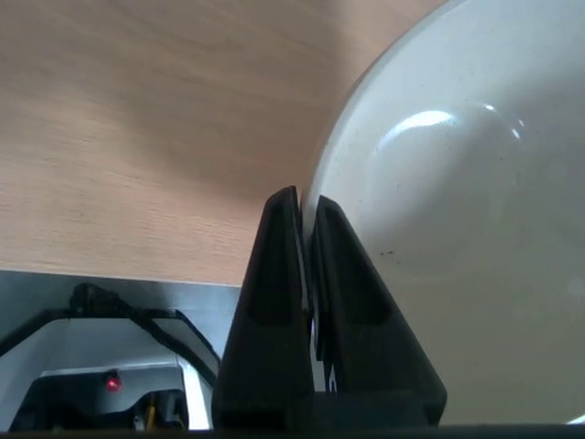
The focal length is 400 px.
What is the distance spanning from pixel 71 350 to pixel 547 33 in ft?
2.411

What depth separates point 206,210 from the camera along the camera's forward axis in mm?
163

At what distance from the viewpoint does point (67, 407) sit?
63.9 cm

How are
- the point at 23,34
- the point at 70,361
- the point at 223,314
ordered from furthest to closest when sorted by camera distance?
the point at 223,314, the point at 70,361, the point at 23,34

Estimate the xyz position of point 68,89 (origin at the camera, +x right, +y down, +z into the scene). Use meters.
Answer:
(-0.077, -0.045, 0.133)

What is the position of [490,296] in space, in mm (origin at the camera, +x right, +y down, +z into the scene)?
(91, 36, 187)

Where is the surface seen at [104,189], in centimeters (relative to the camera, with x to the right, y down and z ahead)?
(-6.8, -1.1, 13.9)

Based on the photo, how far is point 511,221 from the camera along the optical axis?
7.48 inches

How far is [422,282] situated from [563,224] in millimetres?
69

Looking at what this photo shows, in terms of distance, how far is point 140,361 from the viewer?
27.62 inches

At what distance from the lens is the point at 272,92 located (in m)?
0.183

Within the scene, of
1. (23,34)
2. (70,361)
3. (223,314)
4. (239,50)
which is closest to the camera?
(23,34)

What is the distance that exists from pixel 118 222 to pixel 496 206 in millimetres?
166

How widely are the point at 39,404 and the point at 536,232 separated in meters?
0.732

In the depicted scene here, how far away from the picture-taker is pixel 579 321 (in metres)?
0.177

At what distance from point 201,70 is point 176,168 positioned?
0.141ft

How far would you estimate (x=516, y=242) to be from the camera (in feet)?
0.623

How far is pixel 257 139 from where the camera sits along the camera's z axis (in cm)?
17.8

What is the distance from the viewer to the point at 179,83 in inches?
6.17

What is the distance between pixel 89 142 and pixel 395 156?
0.119 m

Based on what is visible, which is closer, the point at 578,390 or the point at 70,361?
the point at 578,390

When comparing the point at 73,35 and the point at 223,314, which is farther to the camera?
the point at 223,314

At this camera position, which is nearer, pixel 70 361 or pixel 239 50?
pixel 239 50
